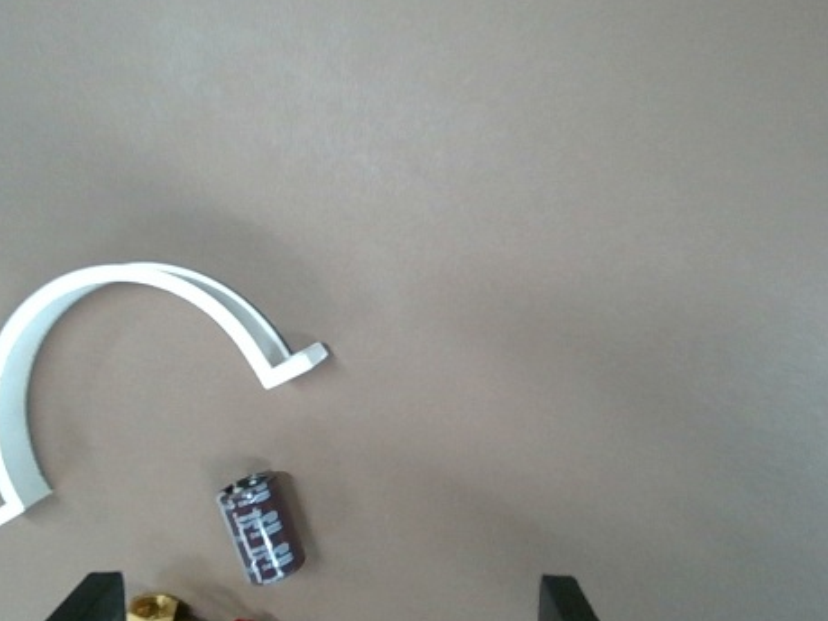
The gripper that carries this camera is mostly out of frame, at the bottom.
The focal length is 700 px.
- would 300 millimetres of forward travel leave the gripper short of the dark cylindrical capacitor near (255, 511)
Yes or no?
= no
- What planar move lines the claw up with the white plastic half-round pipe clamp near (6, 439), no forward motion, in millimeters? Count right and down as positive.
= [-176, +0]
- You're trying to reach the dark cylindrical capacitor near (255, 511). Move left or right?
= left
- How far must the jaws travel forward to reach the level of the white plastic half-round pipe clamp near (6, 439), in millimeters?
= 187
